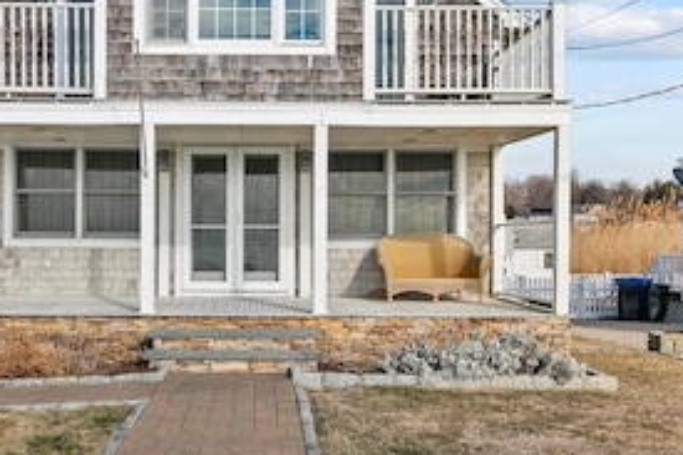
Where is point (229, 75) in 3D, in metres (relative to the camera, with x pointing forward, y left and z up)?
(10.34, 1.35, 1.82)

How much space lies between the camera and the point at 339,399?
7.96 meters

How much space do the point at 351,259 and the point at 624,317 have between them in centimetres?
1143

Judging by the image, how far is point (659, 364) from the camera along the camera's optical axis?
441 inches

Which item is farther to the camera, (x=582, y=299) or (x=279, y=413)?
(x=582, y=299)

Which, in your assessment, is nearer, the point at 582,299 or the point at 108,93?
the point at 108,93

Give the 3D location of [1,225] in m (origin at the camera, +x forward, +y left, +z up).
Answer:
(11.67, 4.71, 0.04)

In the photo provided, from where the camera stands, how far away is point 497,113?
1030cm

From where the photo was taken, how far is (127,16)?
10.3 meters

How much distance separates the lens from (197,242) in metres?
11.8

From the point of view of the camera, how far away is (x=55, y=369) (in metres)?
9.21

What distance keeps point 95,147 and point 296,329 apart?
421cm

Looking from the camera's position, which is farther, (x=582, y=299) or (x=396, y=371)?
(x=582, y=299)

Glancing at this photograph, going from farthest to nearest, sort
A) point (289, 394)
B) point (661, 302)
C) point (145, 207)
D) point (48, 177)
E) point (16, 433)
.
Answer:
point (661, 302), point (48, 177), point (145, 207), point (289, 394), point (16, 433)

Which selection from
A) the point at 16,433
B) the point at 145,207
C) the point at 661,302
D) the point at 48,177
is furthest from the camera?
the point at 661,302

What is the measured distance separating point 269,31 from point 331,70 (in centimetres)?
89

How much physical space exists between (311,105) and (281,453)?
17.2 feet

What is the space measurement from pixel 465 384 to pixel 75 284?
5.81m

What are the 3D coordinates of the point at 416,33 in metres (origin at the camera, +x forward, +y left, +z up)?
(10.76, -0.89, 2.37)

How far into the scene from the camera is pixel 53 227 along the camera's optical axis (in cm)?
1182

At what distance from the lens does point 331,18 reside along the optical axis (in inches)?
410

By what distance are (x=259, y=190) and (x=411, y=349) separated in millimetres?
3440

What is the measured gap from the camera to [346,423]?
694 centimetres
